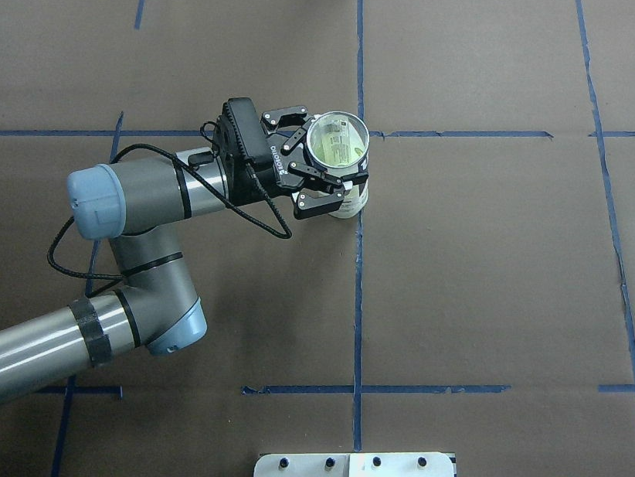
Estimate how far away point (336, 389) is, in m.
0.76
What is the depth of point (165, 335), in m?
0.64
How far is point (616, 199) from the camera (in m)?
0.86
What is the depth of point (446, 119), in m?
0.90
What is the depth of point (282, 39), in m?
0.97
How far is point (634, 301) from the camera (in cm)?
79.8
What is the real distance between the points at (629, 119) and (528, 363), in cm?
44.5
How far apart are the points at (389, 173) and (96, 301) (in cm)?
45.5
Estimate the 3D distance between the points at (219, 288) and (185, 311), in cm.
15.1
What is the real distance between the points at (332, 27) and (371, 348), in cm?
56.4
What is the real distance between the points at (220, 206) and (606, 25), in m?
0.77
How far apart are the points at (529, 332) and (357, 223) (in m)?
0.30
